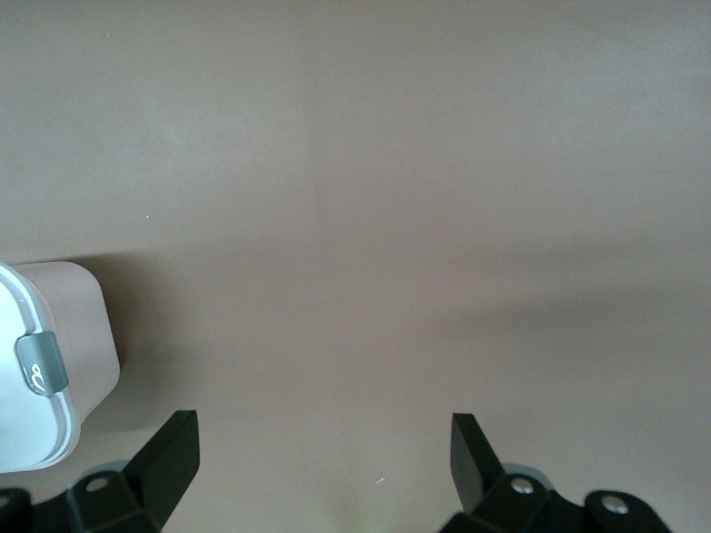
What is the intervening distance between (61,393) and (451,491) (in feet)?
1.740

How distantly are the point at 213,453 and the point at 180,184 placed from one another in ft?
1.287

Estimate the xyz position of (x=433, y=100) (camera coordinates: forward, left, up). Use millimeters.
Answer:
(520, -92, 204)

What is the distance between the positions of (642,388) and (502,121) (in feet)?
1.371

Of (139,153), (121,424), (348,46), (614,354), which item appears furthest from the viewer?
(121,424)

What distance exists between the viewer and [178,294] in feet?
1.910

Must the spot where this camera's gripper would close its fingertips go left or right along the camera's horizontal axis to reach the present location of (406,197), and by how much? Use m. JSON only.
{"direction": "right", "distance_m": 0.071}

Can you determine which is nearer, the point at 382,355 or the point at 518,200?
the point at 518,200

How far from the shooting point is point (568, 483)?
24.83 inches

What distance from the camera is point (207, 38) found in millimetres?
511

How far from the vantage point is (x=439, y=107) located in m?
0.522

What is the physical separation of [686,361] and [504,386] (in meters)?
0.249

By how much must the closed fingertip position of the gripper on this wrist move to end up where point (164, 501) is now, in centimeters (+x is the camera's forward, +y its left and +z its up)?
(-3.8, 4.7, -0.9)

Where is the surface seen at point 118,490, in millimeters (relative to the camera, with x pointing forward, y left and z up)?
(106, 60, -55)

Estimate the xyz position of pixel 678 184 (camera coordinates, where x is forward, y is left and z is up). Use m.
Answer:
(0.535, -0.402, 0.105)

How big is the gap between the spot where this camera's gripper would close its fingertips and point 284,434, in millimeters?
506

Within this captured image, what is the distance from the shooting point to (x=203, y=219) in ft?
1.833

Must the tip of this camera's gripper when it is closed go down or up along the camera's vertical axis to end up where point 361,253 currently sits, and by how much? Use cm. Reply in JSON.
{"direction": "up", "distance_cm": 7.9}

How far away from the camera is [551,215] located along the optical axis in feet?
1.795

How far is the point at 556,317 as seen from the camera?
1.891 feet

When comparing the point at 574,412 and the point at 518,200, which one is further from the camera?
the point at 574,412

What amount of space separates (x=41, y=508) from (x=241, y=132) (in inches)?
19.38

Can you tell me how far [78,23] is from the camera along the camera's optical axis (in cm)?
51.1

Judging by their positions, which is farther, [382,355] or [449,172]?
[382,355]

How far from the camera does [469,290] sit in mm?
571

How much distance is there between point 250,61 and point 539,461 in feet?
2.204

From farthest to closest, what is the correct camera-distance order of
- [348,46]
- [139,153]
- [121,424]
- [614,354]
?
[121,424] → [614,354] → [139,153] → [348,46]
